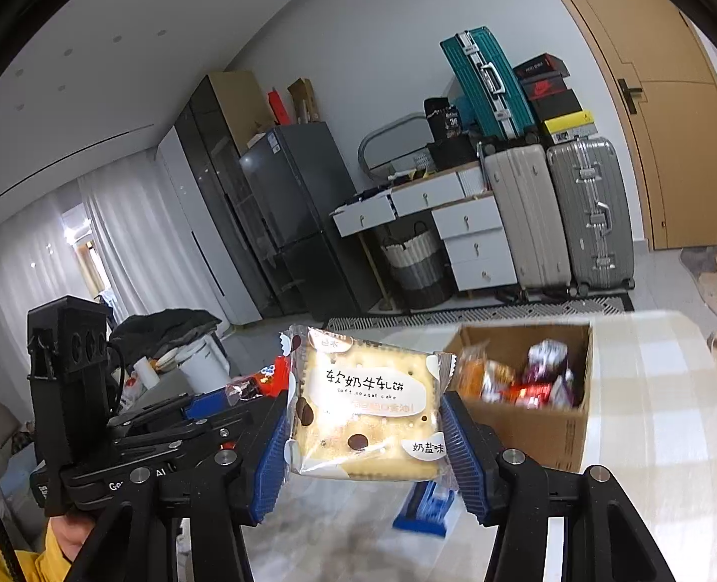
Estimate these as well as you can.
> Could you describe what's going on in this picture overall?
A black gripper with blue pads is holding a wrapped snack above a table with a pale checked cover, where a cardboard box holds more wrapped items. Another black robotic device and part of a person's hand in a yellow sleeve are at the left. Behind them is a room with suitcases, a white dresser, a dark fridge, pale curtains and a wooden door.
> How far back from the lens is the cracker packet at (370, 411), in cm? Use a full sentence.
The range from the camera to the cracker packet at (370, 411) is 11 cm.
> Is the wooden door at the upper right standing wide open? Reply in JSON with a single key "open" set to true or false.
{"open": false}
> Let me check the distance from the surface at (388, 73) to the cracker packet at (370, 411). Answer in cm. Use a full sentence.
Measured in 3D, the distance from the surface at (388, 73) to the cracker packet at (370, 411) is 267 cm.
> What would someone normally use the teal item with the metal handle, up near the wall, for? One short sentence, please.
It is a suitcase, used for carrying clothes and belongings when travelling.
